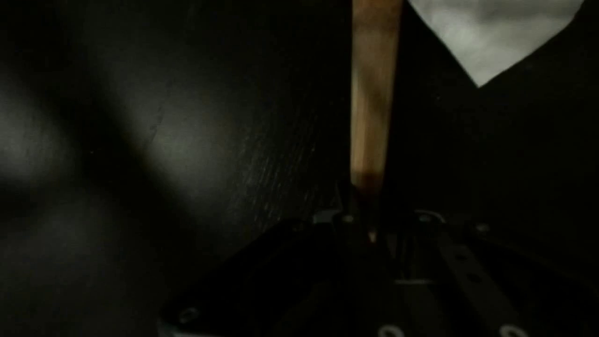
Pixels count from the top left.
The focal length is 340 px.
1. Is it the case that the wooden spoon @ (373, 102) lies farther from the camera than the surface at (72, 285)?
no
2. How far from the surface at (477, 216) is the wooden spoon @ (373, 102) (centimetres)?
9.5
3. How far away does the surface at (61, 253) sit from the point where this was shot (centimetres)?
20.2
